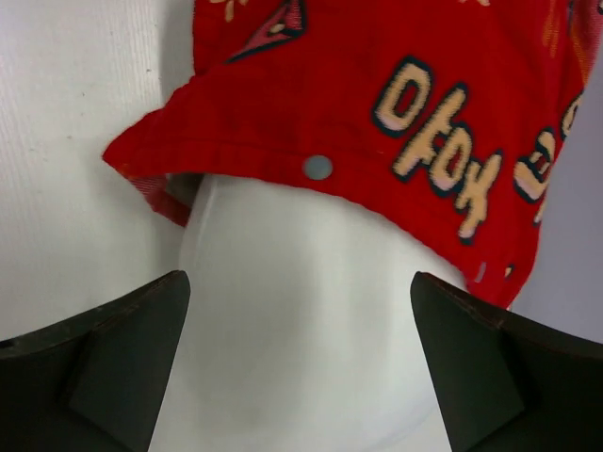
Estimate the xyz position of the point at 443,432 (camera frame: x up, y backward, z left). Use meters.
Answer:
(-0.331, -0.584, -0.231)

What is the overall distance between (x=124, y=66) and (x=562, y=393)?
0.339 meters

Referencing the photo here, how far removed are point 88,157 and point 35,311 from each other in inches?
5.22

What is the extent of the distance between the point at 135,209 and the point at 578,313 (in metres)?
0.625

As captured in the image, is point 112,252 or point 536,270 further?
point 536,270

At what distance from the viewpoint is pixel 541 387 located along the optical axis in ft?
0.222

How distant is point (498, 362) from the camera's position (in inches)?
3.22

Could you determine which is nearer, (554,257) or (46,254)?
(46,254)

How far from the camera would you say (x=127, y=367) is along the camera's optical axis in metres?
0.097

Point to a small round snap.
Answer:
(317, 168)

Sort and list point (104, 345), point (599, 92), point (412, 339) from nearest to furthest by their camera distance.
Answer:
point (104, 345), point (412, 339), point (599, 92)

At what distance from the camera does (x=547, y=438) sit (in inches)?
2.71

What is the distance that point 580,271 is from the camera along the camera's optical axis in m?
0.540

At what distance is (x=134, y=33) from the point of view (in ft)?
0.975

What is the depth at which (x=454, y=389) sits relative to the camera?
0.350 ft

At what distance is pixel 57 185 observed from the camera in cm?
29.2

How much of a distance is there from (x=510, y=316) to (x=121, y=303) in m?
0.104

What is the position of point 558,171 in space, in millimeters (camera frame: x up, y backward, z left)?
(79, -549, -389)
